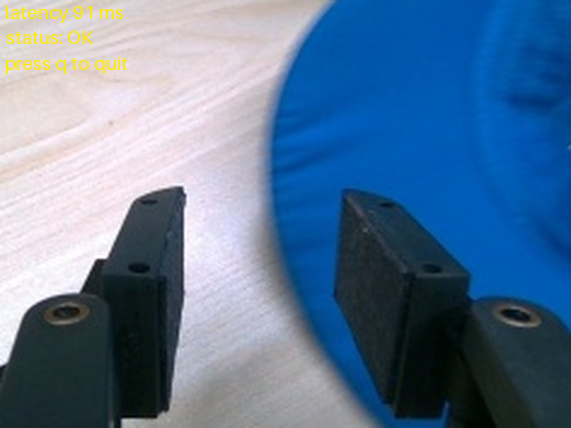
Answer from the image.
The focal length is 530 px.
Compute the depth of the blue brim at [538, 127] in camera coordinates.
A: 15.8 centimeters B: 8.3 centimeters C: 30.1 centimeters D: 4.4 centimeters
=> A
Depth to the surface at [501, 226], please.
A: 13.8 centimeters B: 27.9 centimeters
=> A
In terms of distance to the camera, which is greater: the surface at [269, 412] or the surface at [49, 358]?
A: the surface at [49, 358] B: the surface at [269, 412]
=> B
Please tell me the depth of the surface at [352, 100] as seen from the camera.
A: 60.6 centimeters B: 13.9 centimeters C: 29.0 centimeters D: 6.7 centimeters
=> B
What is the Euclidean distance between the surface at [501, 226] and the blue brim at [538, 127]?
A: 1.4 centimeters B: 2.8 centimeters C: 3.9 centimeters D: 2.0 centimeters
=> C
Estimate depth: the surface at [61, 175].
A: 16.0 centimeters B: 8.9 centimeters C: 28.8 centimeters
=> A
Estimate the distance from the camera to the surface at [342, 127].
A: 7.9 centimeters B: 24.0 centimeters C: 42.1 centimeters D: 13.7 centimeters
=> D
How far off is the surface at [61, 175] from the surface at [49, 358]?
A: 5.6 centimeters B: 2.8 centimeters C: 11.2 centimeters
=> C
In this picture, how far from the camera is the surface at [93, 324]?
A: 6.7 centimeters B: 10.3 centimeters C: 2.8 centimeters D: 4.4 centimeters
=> A
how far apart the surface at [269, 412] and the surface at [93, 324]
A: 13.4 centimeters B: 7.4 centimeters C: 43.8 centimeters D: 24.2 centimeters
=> B
